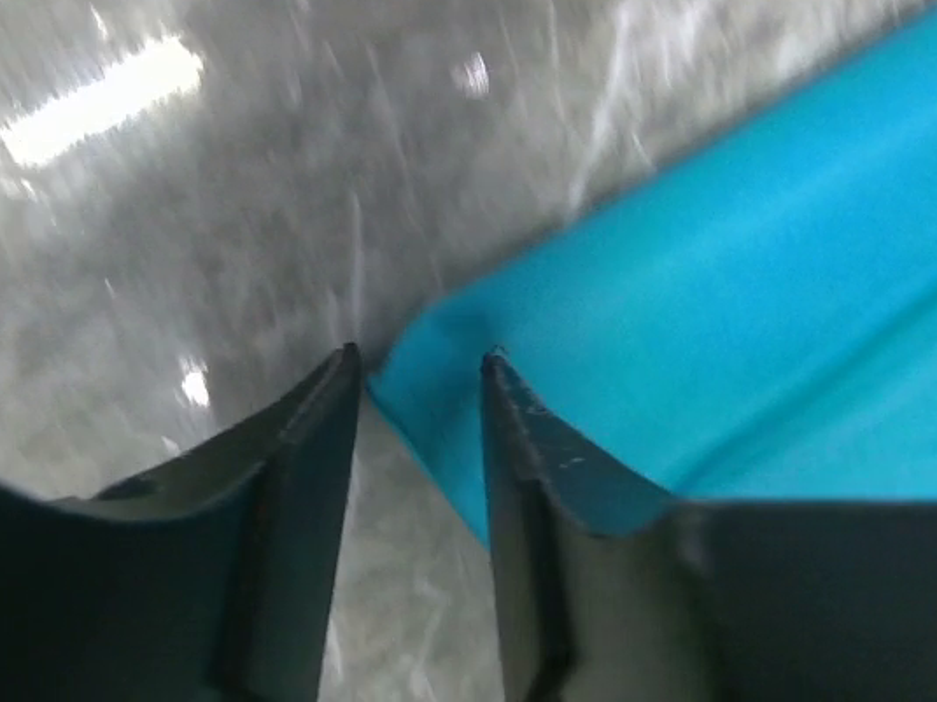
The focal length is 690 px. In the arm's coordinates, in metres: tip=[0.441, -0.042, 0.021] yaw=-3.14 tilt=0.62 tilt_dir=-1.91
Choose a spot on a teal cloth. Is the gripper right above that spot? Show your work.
Teal cloth: at (776, 324)
Going straight down, the gripper lands at: (414, 357)
Error right in the image ≈ 0.093 m
Error up in the image ≈ 0.001 m
Image right, in the arm's axes = (cos(yaw), sin(yaw)) = (cos(-3.14), sin(-3.14)) = (-1.000, -0.002)
Image up, in the arm's axes = (-sin(yaw), cos(yaw)) = (0.002, -1.000)
Move = error right × image right + error up × image up = 0.093 × (-1.000, -0.002) + 0.001 × (0.002, -1.000) = (-0.093, -0.001) m
New position = tip + move = (0.441, -0.042) + (-0.093, -0.001) = (0.348, -0.043) m
Length of the move = √((-0.093)² + (-0.001)²) = 0.093 m
Lined up (within 0.02 m)? 0.093 ≥ 0.02, so no
